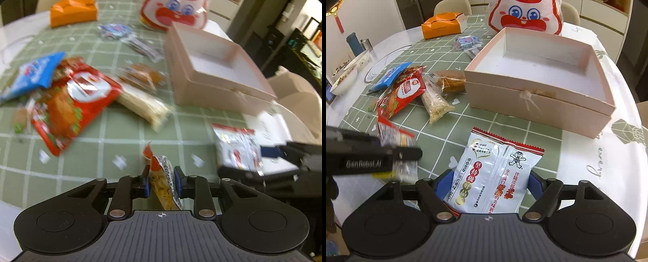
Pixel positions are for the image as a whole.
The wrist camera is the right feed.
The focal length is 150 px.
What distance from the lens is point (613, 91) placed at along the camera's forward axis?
225 millimetres

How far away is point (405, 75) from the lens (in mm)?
305

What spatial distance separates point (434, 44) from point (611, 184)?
58.8cm

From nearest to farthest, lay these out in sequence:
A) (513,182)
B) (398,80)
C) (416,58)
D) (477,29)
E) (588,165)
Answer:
(513,182) < (588,165) < (398,80) < (416,58) < (477,29)

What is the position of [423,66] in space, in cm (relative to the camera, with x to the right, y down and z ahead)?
(-16.2, -17.1, 31.8)

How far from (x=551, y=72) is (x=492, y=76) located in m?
0.167

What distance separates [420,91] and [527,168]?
0.220 m

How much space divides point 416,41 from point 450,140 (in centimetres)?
55.6

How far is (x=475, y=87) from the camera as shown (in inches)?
7.84

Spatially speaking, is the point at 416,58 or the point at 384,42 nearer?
the point at 416,58

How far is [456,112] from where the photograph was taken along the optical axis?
0.763 ft

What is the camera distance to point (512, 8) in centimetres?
28.3

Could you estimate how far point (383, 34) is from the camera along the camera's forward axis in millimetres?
1254

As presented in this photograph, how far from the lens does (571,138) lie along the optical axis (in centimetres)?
18.8

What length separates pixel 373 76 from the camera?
0.388m

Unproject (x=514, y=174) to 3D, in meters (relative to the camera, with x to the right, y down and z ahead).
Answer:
(0.022, 0.033, 0.125)

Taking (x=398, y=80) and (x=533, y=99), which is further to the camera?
(x=398, y=80)
